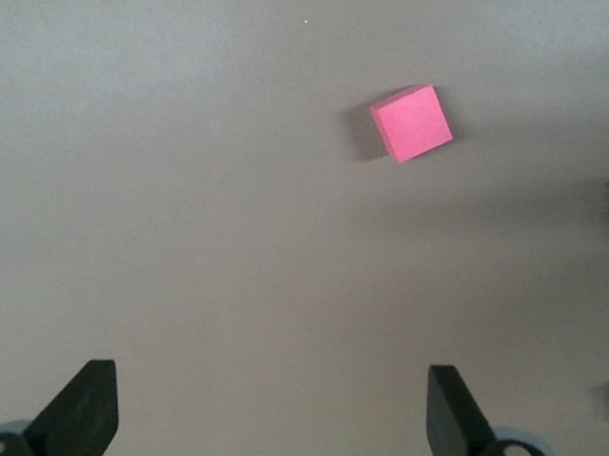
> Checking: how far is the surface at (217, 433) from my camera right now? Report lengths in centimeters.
68.7 centimeters
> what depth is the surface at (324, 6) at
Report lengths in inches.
21.4 inches
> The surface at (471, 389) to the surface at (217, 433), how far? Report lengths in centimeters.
32.4 centimeters
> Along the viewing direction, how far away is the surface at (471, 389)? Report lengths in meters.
0.670 meters
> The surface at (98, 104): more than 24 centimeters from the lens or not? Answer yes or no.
yes
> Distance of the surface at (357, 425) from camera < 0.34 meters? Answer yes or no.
no
